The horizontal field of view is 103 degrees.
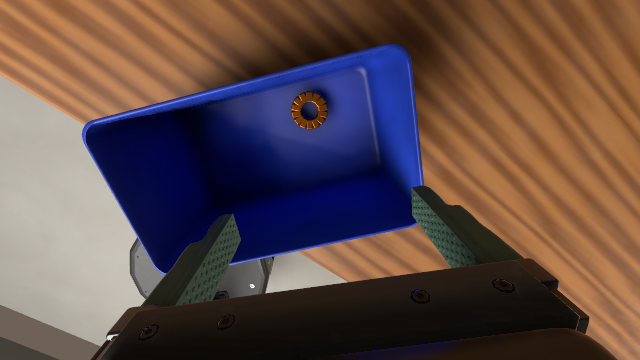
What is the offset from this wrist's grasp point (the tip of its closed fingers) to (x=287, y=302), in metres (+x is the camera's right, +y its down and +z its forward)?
(-0.011, 0.012, -0.093)

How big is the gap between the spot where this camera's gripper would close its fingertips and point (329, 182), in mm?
154

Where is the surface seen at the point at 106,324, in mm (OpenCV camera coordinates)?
(-1206, 816, 1450)

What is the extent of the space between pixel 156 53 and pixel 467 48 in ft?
1.07

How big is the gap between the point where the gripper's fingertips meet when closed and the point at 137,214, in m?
0.15

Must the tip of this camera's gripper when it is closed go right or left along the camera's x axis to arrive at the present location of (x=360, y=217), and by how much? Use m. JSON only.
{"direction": "right", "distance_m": 0.033}

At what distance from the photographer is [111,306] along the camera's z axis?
1.41 metres

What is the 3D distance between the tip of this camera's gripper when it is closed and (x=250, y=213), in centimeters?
14.9

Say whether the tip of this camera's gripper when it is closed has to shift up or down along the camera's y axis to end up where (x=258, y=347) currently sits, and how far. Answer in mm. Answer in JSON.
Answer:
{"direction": "down", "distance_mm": 17}

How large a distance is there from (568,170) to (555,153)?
0.106 feet

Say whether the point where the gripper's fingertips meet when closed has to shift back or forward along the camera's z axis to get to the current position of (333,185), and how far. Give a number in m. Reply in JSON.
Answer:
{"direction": "forward", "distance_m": 0.143}

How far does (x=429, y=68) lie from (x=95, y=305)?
1.93m

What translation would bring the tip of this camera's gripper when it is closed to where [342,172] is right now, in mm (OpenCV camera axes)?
(25, -31, 152)

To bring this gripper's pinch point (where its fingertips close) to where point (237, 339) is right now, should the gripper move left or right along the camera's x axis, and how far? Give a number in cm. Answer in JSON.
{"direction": "left", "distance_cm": 2.2}

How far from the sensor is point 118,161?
0.632 ft

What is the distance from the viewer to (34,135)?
1077 mm

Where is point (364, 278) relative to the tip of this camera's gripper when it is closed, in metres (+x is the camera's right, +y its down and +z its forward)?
(0.063, 0.122, 0.213)

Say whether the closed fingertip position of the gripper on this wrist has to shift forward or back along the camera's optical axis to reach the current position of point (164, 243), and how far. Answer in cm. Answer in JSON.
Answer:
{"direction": "forward", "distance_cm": 5.8}

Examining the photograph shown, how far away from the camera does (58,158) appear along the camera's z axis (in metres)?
1.11

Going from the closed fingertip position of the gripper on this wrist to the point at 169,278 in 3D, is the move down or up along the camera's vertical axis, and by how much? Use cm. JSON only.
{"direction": "down", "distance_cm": 2.0}
